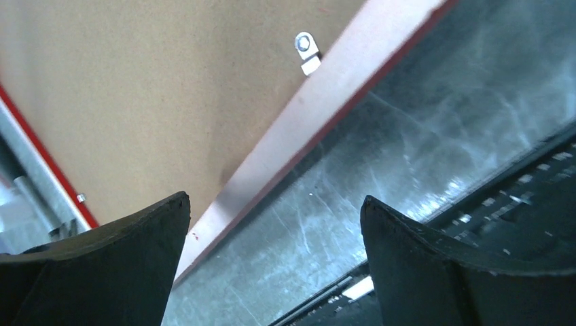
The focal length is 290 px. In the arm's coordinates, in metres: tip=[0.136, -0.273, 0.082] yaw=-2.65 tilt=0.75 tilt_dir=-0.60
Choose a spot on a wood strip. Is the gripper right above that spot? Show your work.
Wood strip: at (390, 23)
Where the gripper would land: (319, 166)
Offset right in the picture: about 0.047 m
Offset up in the picture: about 0.084 m
Picture right, in the arm's axes = (cos(yaw), sin(yaw)) = (cos(-2.65), sin(-2.65)) = (-0.882, -0.472)
Picture up, in the arm's axes = (-sin(yaw), cos(yaw)) = (0.472, -0.882)
Move = offset right * picture right + offset up * picture up = 0.047 * (-0.882, -0.472) + 0.084 * (0.472, -0.882) = (-0.002, -0.096) m
Goal = tip + move = (0.136, -0.273) + (-0.002, -0.096) = (0.134, -0.369) m
Distance to move = sqrt((-0.002)^2 + (-0.096)^2) = 0.096 m
Lined up (within 0.02 m)? 0.096 >= 0.02, so no
